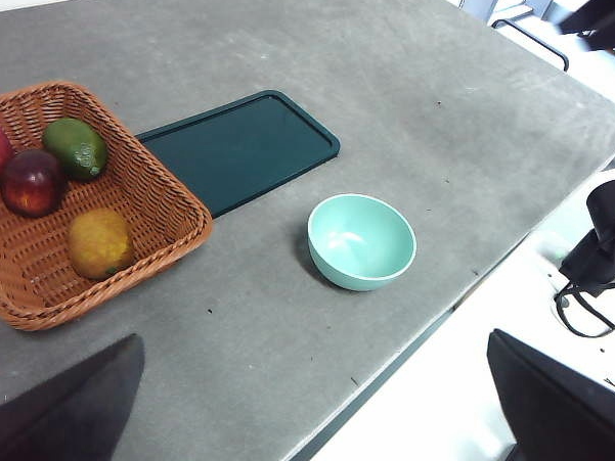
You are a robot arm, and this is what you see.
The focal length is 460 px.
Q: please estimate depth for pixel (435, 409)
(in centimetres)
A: 44.8 centimetres.
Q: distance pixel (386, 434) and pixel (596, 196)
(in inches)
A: 13.9 inches
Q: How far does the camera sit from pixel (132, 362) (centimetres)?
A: About 11.7 centimetres from the camera.
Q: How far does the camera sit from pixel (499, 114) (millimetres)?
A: Roughly 810 millimetres from the viewpoint.
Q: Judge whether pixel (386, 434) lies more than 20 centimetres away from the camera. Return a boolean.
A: true
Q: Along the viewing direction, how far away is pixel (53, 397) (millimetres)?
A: The camera is 90 millimetres from pixel (53, 397).
